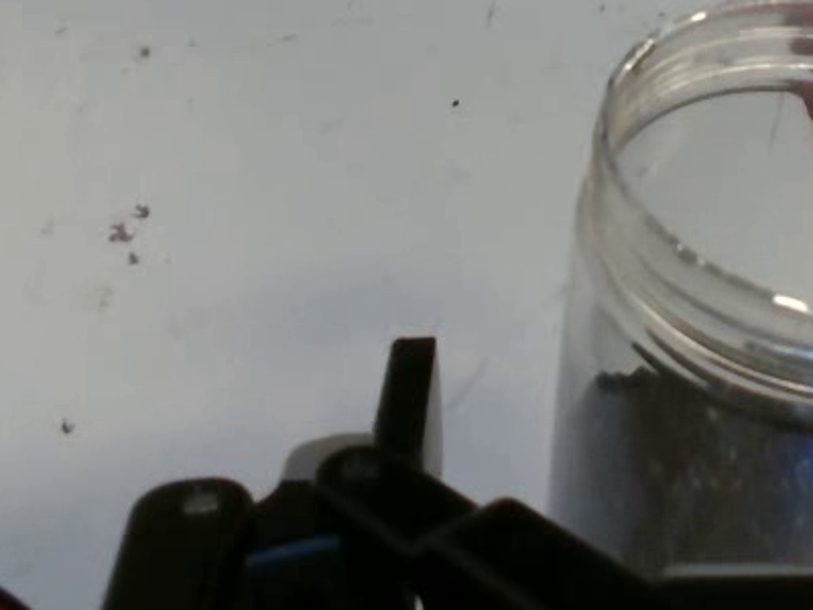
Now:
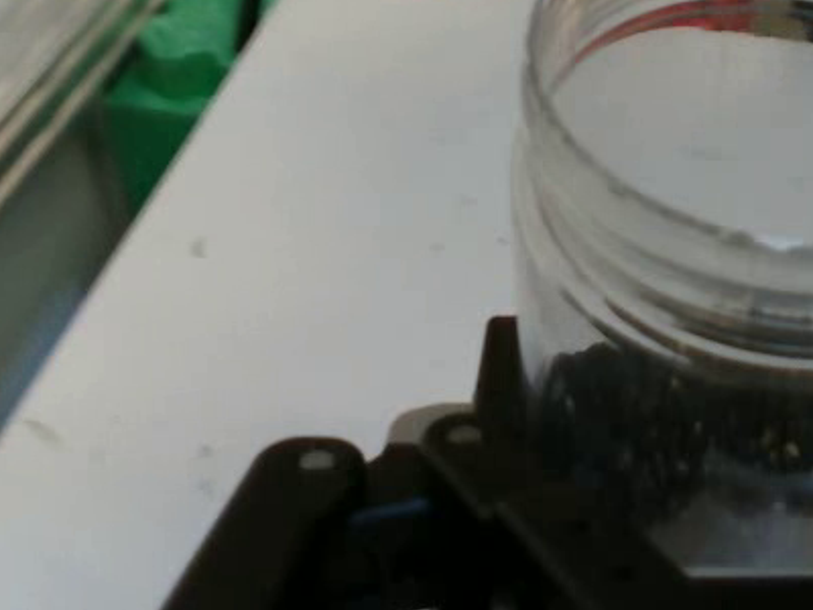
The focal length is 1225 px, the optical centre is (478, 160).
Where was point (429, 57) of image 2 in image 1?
out of view
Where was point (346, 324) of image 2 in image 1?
out of view
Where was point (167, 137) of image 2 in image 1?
out of view
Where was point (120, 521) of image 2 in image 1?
out of view
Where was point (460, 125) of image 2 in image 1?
out of view
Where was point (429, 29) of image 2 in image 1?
out of view
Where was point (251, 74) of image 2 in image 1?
out of view
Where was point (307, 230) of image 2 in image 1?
out of view
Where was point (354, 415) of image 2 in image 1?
out of view
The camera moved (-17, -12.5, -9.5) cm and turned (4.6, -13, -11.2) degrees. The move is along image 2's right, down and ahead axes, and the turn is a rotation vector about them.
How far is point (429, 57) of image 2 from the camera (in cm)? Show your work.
Match in image 1: out of view, so can't triangulate
Depth ≈ 78.3 cm
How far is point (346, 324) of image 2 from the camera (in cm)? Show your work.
Match in image 1: out of view, so can't triangulate
Depth ≈ 60.3 cm
